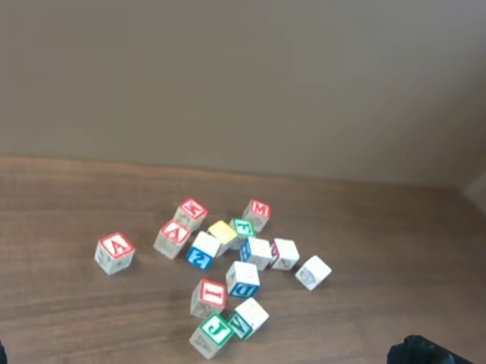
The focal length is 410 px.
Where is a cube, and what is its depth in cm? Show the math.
Position in the image: (113, 256)
Opposite edges: (100, 240), (126, 266)
Size in the image = √((126 − 100)² + (266 − 240)²) = 37 px
True size ≈ 4.2 cm
Distance = focal length × true size / size in the image = 410 × 4.2 / 37 = 46.5 cm
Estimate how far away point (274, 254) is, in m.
0.54
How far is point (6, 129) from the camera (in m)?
0.50
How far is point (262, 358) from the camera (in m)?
0.44
